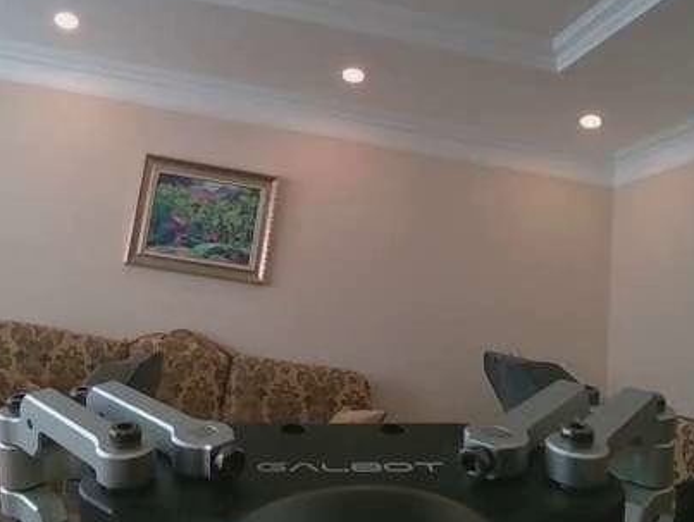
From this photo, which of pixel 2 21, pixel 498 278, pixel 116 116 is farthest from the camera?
pixel 498 278

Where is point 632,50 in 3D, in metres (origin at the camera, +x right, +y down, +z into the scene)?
(1.283, -0.951, 3.064)

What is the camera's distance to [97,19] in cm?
324.7

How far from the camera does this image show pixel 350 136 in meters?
4.080

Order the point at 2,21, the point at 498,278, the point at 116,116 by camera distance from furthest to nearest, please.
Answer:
the point at 498,278
the point at 116,116
the point at 2,21

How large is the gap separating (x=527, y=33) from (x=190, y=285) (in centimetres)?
220.1

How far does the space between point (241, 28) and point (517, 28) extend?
4.352 ft

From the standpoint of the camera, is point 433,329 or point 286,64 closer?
point 286,64

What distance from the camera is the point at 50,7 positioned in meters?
3.165

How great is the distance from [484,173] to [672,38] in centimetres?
150.2

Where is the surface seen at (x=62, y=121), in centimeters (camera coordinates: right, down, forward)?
(-161.8, -79.2, 366.1)

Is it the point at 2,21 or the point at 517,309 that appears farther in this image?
the point at 517,309

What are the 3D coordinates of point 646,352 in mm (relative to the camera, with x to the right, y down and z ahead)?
(1693, 512, 4005)

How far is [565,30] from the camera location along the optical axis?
3176 mm

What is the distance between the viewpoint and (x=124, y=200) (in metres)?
3.703

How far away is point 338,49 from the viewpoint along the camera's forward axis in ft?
10.927

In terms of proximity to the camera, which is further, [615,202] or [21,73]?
[615,202]

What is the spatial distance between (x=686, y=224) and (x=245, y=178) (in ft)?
8.123

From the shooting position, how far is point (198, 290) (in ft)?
12.315

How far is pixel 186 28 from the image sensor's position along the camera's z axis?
10.715 ft

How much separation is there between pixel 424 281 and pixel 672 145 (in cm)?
163.4

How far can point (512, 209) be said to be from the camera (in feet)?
14.060

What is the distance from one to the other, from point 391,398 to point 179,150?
187.7cm
